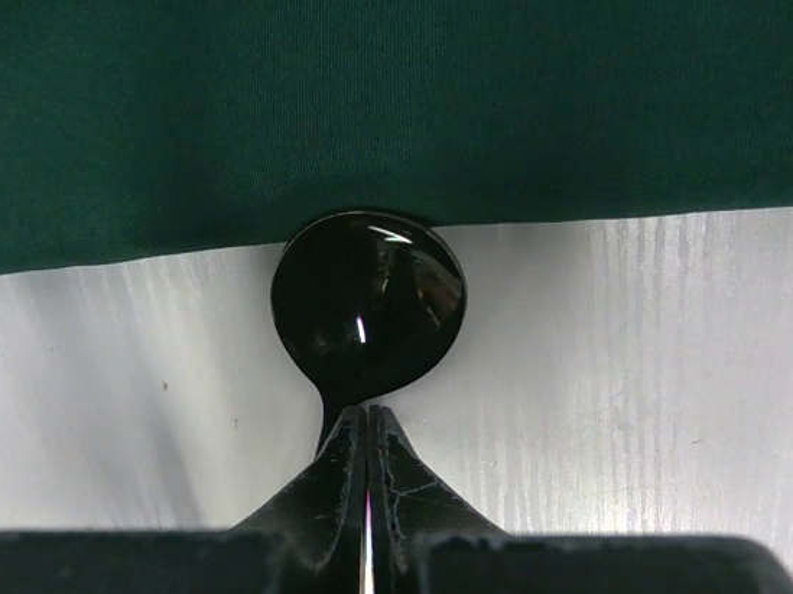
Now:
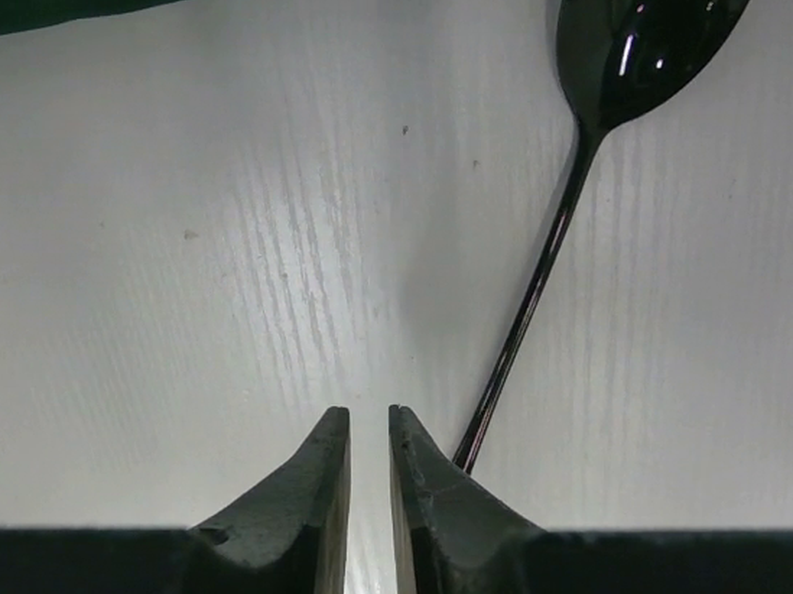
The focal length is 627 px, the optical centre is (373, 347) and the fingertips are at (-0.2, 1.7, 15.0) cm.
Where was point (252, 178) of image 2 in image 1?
[39, 414]
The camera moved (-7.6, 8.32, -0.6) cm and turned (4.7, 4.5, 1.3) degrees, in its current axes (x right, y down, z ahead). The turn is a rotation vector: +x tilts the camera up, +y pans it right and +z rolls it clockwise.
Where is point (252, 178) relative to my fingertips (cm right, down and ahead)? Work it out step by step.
Same point in image 1: (39, 414)
Lens distortion: small
With the camera's turn undone = (39, 414) rotated by (-4.7, -4.5, -1.3) degrees = (-30, 480)
Shift in y = 480 - 178 = 302 px
Pixels from centre = 480 - 347 = 133 px
Depth = (focal length · move down - pixels from centre · move ahead) / shift = (627 · 8.32 - 133 · (-0.6)) / 302 = (5216.64 - (-79.8)) / 302 = 5296.44 / 302 = 17.5 cm
Right of the camera = (x - centre x) · depth / focal length = (252 - 373) · 17.5 / 627 = -3.4 cm
Down from the camera = (y - centre y) · depth / focal length = (178 - 347) · 17.5 / 627 = -4.7 cm
From the fingertips = (right, down, depth) - fingertips = (-3.4, -4.7, 17.5) - (-0.2, 1.7, 15.0) = (-3.2, -6.4, 2.5) cm
Between the fingers? no
